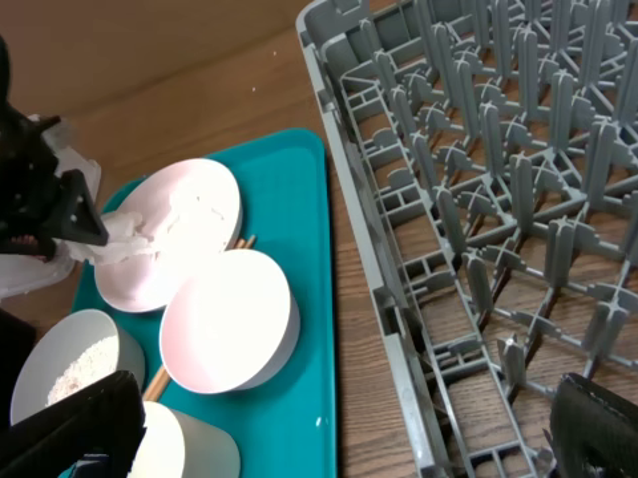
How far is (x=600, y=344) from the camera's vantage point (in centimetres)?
24.1

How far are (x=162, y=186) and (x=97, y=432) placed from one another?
0.471m

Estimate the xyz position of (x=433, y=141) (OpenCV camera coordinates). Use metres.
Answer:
(0.110, -0.093, 0.404)

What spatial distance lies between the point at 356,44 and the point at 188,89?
0.293 metres

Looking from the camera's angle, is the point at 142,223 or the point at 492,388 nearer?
the point at 492,388

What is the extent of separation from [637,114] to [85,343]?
0.532 meters

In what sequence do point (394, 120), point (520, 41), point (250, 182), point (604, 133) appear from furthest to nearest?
point (250, 182) → point (394, 120) → point (520, 41) → point (604, 133)

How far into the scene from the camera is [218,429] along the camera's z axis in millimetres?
344

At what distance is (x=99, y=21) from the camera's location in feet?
1.994

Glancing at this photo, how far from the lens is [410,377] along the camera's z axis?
21.8 cm

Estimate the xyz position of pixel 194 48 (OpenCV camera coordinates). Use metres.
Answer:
(-0.182, -0.281, 0.643)

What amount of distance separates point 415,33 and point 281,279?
312mm

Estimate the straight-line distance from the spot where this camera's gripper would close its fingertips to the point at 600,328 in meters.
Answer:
0.199

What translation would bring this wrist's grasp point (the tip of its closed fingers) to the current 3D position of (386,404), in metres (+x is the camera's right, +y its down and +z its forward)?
(0.044, 0.087, 0.220)

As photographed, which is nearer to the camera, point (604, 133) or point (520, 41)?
point (604, 133)

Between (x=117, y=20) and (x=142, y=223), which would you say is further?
(x=117, y=20)

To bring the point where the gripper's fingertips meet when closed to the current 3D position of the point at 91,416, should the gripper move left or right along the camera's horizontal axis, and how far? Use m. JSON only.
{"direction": "left", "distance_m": 0.046}

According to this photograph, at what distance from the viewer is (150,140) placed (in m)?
0.616

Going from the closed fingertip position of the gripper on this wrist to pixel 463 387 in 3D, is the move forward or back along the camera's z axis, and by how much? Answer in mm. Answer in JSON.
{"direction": "forward", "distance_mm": 197}

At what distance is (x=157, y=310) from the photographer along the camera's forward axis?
44.7 cm

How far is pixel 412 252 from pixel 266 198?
0.177m

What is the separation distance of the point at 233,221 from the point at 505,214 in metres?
0.255

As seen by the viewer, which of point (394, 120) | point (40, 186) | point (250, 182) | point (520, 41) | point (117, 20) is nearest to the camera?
point (520, 41)

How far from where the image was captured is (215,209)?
0.477 metres

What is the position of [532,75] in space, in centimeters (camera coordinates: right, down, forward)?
(17.2, -13.3, 33.6)

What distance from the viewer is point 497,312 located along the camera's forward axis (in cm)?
29.7

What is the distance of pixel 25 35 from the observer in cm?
62.8
